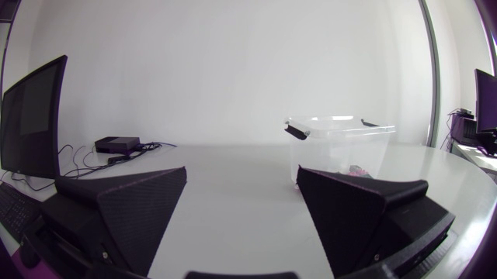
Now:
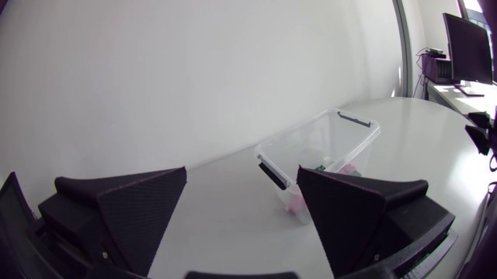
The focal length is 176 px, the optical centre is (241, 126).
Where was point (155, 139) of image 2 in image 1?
[197, 107]
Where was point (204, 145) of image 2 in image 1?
[237, 129]
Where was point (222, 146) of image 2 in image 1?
[252, 136]
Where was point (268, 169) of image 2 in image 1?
[292, 129]
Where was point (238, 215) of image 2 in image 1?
[248, 181]
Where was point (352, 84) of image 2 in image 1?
[383, 123]
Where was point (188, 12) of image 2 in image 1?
[260, 17]
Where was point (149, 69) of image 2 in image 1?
[216, 48]
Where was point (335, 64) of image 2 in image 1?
[370, 99]
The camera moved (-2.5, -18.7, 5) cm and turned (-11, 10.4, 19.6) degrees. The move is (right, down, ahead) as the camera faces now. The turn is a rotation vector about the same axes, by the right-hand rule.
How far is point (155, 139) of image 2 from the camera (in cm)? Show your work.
Same point in image 1: (197, 107)
Lens distortion: too large to triangulate
Depth by eye ≈ 66.4 cm
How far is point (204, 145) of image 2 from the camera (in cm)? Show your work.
Same point in image 1: (237, 129)
Lens distortion: small
With the camera's turn undone = (237, 129) rotated by (11, -10.4, -19.6) degrees = (200, 102)
Parallax in y = 102 − 145 = -43 px
Pixels from centre = 102 − 126 = -24 px
Depth = (focal length × move down − pixels from centre × move ahead) / parallax = (176 × (-18.7) − (-24) × 5) / (-43) = (-3291.2 − (-120)) / (-43) = -3171.2 / (-43) = 73.7 cm
